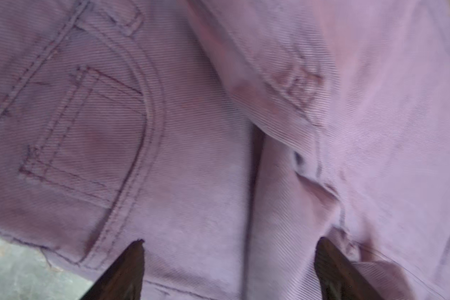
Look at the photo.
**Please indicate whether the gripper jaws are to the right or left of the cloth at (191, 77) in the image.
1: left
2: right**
2

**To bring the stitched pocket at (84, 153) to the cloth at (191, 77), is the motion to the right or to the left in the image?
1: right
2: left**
1

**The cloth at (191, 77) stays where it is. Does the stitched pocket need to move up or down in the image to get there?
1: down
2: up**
2

